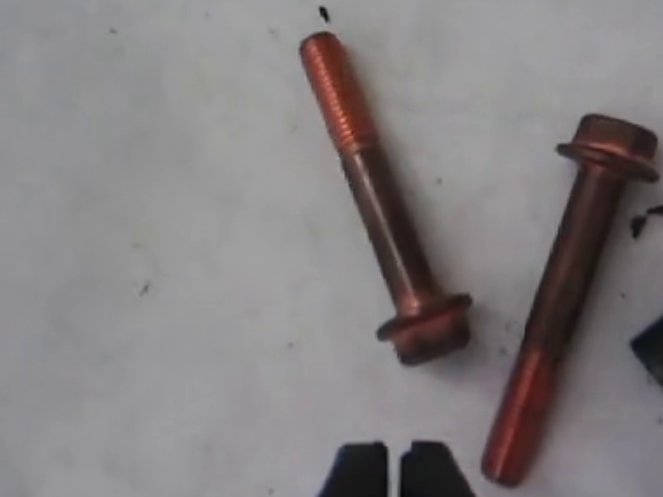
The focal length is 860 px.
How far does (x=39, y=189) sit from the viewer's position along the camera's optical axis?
21.3 cm

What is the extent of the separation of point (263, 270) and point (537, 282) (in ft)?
0.202

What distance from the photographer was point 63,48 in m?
0.215

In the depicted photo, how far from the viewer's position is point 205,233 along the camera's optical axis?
0.653 feet

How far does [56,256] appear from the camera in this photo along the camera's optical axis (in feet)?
0.690

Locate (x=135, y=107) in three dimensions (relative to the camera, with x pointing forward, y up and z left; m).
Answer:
(0.207, 0.034, 0.047)

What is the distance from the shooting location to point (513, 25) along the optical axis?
18.1 centimetres

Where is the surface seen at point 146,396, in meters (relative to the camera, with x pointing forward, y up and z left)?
(0.200, -0.034, 0.042)

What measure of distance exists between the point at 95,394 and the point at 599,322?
0.116 metres

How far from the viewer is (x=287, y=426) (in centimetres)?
18.9

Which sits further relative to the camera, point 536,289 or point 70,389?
point 70,389

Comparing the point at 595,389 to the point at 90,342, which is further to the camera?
the point at 90,342

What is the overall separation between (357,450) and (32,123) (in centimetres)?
14.2

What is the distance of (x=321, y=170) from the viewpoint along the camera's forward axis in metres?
0.192

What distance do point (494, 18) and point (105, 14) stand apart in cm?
9.5

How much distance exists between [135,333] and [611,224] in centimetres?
11.0

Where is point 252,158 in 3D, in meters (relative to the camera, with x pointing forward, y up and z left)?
(0.197, 0.021, 0.018)

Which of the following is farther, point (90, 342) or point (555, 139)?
point (90, 342)

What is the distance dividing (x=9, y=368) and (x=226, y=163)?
73mm

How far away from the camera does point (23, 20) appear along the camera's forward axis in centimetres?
21.9

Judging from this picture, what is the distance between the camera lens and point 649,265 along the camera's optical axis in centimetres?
16.9
